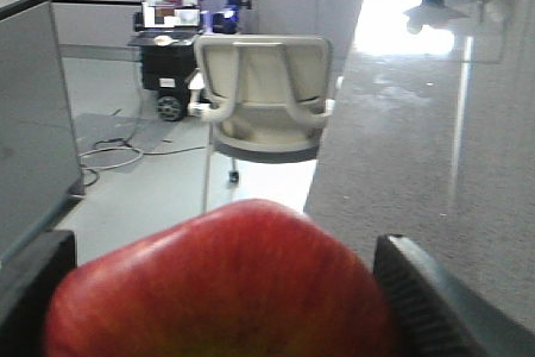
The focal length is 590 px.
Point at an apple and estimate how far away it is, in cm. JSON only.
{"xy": [235, 319], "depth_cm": 9.1}
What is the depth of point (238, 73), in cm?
185.8
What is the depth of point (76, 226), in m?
2.436
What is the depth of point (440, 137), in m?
1.171
